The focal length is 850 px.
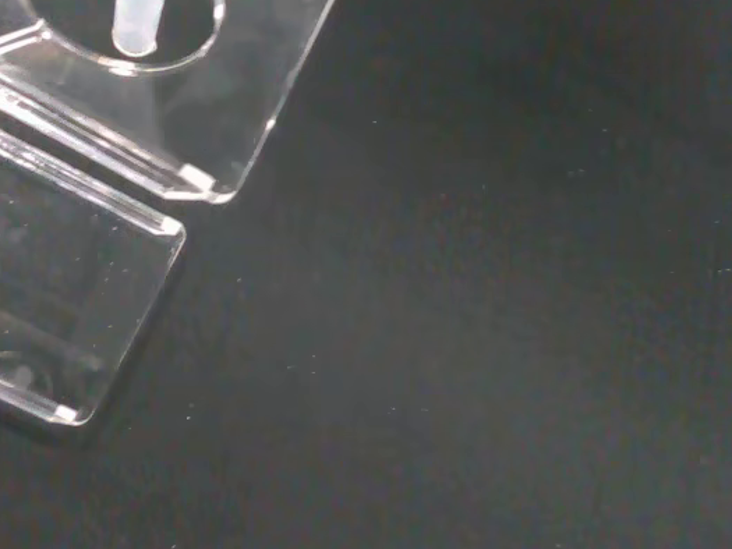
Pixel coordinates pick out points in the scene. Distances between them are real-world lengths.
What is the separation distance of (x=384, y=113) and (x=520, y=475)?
0.192m

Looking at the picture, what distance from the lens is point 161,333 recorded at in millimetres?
345

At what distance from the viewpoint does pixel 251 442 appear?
1.126 feet

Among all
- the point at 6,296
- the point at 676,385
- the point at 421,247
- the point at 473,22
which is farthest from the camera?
the point at 473,22

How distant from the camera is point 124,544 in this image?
1.013 ft

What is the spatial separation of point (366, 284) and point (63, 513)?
162mm

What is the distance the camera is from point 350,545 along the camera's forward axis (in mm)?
344

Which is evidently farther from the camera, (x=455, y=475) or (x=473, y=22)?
(x=473, y=22)

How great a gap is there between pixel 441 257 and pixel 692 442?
161mm

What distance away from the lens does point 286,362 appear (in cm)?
36.3

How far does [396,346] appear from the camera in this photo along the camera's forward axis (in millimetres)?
389

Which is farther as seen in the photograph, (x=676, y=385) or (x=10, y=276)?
(x=676, y=385)

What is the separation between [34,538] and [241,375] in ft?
0.321

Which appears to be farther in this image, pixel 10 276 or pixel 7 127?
pixel 7 127

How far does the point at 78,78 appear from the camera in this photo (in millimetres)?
181

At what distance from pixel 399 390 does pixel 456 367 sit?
3.4cm

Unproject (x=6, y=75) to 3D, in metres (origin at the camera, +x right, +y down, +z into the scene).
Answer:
(-0.075, -0.042, 0.177)

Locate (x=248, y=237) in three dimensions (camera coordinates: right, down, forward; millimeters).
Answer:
(-52, -17, 379)

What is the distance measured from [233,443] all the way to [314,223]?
0.112 m

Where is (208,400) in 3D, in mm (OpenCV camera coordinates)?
(-63, 51, 342)

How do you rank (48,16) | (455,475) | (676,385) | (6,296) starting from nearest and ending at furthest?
1. (48,16)
2. (6,296)
3. (455,475)
4. (676,385)

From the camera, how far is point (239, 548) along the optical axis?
1.067ft

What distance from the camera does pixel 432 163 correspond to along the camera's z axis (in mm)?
442
